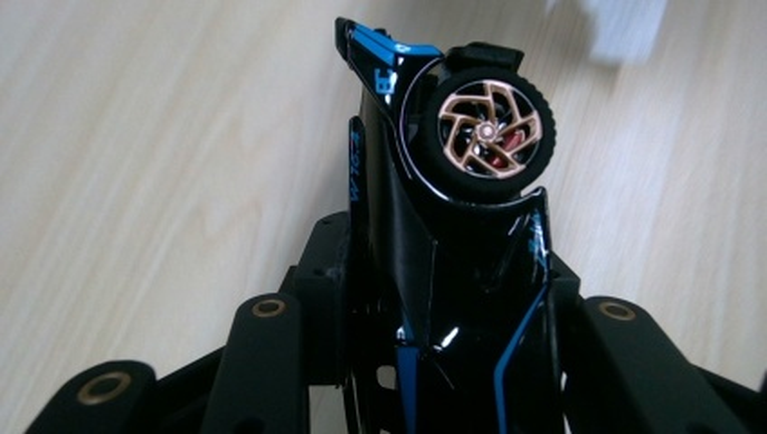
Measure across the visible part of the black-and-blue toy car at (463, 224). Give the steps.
True size: about 4.2 cm
Opposite edges: (351, 226), (546, 223)
Size in pixels = sqrt((546 - 351)^2 + (226 - 223)^2) = 195 px
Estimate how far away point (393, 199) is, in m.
0.068
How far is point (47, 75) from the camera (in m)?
0.173
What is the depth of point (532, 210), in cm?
7.0
